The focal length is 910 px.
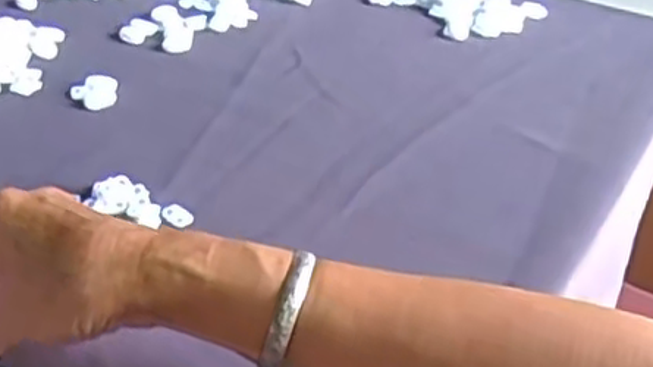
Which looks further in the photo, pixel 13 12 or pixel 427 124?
pixel 13 12

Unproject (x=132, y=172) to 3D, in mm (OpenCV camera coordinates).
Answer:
(-121, -7, 562)

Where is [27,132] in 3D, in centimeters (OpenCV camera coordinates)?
(-20.0, -3.4, 60.0)

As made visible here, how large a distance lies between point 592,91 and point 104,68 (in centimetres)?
36.0

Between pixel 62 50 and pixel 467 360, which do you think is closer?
pixel 467 360

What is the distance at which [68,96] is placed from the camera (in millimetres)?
640

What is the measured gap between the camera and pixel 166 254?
360 mm

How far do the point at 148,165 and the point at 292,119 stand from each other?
11.2cm

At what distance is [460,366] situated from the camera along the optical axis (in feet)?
1.107

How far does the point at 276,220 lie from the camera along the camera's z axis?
0.546 meters

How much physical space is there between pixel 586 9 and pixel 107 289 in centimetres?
58.7

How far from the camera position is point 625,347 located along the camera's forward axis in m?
0.335

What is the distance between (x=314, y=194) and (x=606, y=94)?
255mm

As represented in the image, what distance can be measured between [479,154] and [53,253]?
32.1 centimetres

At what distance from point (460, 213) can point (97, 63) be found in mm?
300

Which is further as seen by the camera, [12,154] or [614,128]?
[614,128]

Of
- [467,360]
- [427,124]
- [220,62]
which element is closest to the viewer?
[467,360]

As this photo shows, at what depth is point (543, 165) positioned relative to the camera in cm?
60.4

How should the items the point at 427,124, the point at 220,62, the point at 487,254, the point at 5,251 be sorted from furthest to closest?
the point at 220,62 > the point at 427,124 > the point at 487,254 > the point at 5,251

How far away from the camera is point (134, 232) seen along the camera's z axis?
1.210 feet

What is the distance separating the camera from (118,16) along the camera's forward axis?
0.752 metres

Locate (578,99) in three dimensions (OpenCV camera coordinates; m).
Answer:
(0.181, -0.060, 0.675)

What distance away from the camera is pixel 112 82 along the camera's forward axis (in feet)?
2.122
